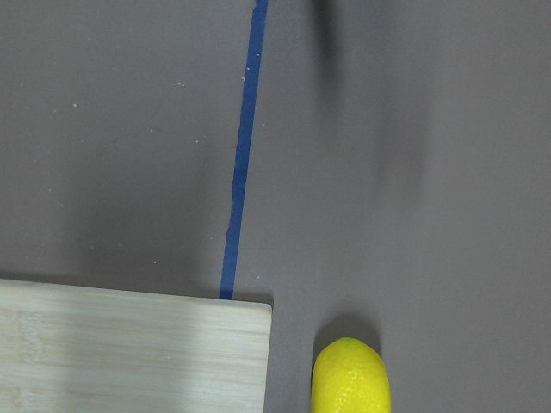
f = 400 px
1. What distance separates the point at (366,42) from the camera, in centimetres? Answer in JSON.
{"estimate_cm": 28.9}
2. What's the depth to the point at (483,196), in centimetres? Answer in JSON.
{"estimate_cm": 29.7}
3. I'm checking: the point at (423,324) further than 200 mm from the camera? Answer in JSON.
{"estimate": true}
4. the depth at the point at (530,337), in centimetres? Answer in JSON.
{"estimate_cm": 30.5}
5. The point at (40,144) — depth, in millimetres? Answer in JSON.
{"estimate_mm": 291}
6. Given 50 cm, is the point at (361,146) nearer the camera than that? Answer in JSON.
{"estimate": true}
